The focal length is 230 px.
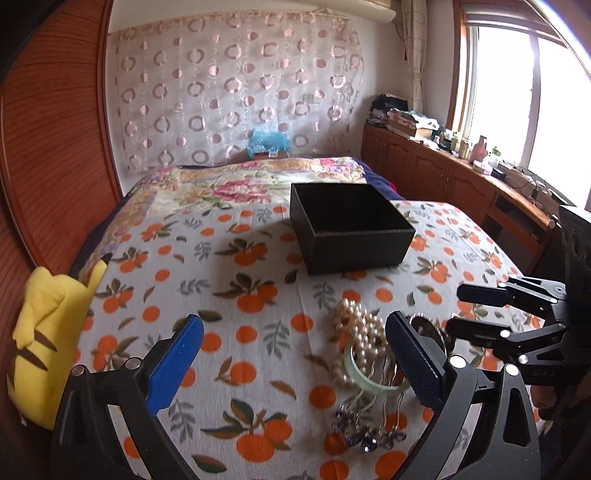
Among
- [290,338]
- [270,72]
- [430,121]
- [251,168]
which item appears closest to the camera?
[290,338]

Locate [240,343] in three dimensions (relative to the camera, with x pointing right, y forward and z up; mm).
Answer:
(-48, 185, -81)

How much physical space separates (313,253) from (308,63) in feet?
6.830

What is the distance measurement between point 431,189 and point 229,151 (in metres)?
1.713

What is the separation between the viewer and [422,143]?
1.386m

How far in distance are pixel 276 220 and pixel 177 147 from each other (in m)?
1.902

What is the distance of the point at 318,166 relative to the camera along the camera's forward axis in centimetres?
135.6

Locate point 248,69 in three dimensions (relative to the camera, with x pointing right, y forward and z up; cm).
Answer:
(-39.3, 142.9, 152.7)

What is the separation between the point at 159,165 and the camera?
67.46 inches

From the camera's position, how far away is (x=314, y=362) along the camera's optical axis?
0.577ft

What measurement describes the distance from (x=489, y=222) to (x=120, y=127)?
2.927 m

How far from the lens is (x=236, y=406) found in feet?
0.461

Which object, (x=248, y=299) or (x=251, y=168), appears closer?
(x=248, y=299)

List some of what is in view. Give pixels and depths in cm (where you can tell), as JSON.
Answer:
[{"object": "yellow plush toy", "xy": [48, 332]}, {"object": "pearl strand", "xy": [356, 329]}, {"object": "floral bedspread", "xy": [221, 185], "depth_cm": 112.5}, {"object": "black open box", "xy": [347, 225], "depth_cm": 33.0}, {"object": "pale green bangle", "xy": [363, 377]}]

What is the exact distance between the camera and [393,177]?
70.09 inches

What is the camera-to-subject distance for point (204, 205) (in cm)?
93.8

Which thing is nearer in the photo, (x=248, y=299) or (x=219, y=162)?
(x=248, y=299)

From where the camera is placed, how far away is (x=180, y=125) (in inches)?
61.62
